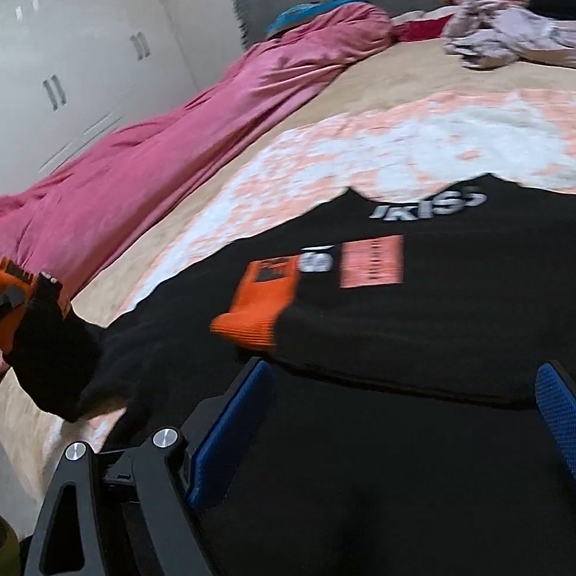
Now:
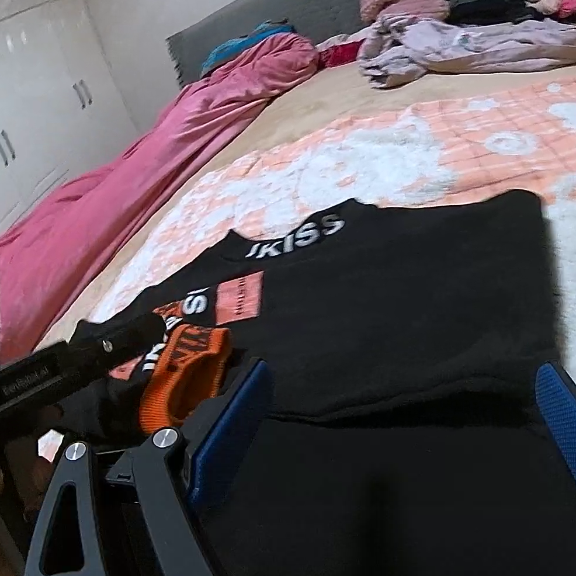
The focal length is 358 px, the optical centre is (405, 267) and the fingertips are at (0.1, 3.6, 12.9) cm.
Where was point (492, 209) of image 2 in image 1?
out of view
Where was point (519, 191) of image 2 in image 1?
out of view
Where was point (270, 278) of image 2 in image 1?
[409, 244]
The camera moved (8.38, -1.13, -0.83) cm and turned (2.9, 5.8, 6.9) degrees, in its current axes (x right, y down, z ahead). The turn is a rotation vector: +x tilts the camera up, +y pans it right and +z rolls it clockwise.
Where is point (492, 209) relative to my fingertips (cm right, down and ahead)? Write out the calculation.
In image 1: out of view, so can't triangulate
Depth by eye ~ 23.6 cm
Right of the camera ~ 5.9 cm
Down from the camera ~ -4.0 cm
From the fingertips = (right, down, depth) - fingertips = (5.9, -4.0, 23.6) - (0.1, 3.6, 12.9) = (5.8, -7.6, 10.7) cm
Between the fingers? no
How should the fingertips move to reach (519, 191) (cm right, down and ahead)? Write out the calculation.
In image 1: out of view, so can't triangulate
Depth by eye ~ 24.0 cm
Right of the camera ~ 8.0 cm
Down from the camera ~ -5.4 cm
From the fingertips = (right, down, depth) - fingertips = (8.0, -5.4, 24.0) - (0.1, 3.6, 12.9) = (7.9, -9.0, 11.1) cm
Between the fingers? no
